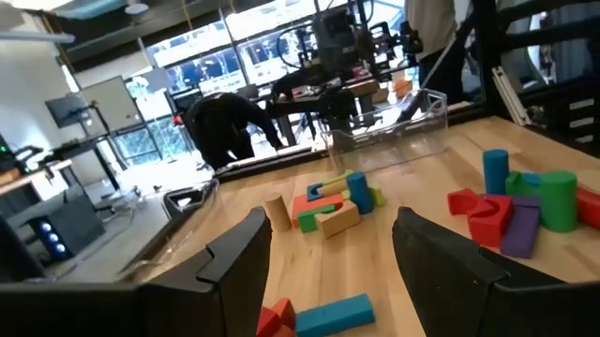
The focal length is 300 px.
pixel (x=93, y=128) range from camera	333.8 centimetres.
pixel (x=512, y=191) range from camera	34.9 centimetres.
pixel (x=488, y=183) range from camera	37.0 centimetres.
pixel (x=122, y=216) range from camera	340.9 centimetres.
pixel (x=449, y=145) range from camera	53.2 centimetres.
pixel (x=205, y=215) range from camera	62.4 centimetres.
